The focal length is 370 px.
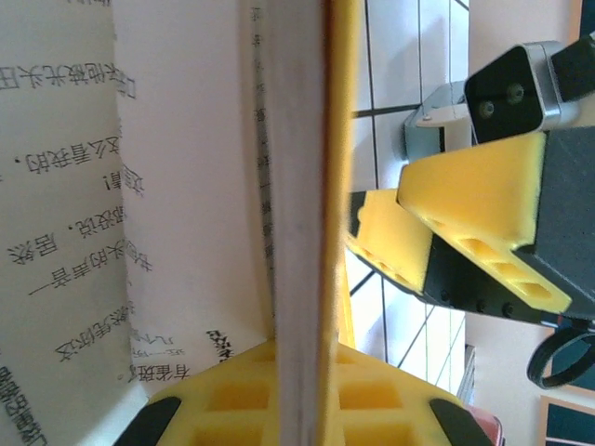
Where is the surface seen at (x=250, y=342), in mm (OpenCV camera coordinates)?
(-12, 32, 101)

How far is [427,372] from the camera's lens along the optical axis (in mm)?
375

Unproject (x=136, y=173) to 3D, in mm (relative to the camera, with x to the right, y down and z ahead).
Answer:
(-43, -14, 99)

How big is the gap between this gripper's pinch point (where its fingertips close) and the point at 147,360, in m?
0.05

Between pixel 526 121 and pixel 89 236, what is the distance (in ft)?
0.62

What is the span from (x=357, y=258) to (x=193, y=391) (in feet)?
0.54

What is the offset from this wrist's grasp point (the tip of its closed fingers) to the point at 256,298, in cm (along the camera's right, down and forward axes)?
(-1.2, -1.4, 0.7)

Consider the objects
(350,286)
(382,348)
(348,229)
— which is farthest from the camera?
(382,348)

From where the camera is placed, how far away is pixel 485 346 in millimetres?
610

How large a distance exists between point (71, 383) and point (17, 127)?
6.1 cm

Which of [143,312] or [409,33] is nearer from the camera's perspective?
[143,312]

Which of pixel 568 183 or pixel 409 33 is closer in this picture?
pixel 568 183

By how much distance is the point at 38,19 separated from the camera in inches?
3.12

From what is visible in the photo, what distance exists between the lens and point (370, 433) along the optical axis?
0.06 meters

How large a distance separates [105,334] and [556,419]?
739mm

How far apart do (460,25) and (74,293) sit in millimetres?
450

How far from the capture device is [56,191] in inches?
3.31

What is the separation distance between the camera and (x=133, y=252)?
0.10 metres

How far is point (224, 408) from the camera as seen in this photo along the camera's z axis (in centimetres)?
6.8

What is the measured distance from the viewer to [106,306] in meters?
0.10

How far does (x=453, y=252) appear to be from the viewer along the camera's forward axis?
0.19 m

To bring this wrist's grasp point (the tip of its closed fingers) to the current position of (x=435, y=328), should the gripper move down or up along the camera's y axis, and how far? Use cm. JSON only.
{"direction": "down", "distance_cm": 7.7}

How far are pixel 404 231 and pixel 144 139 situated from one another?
131 millimetres

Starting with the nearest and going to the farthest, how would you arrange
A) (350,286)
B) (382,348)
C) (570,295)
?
1. (570,295)
2. (350,286)
3. (382,348)

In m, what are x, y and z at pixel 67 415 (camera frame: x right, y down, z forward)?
(-0.056, 0.047, 0.089)

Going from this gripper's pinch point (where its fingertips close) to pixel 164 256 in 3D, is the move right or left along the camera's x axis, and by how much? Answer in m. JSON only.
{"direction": "left", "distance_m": 0.038}
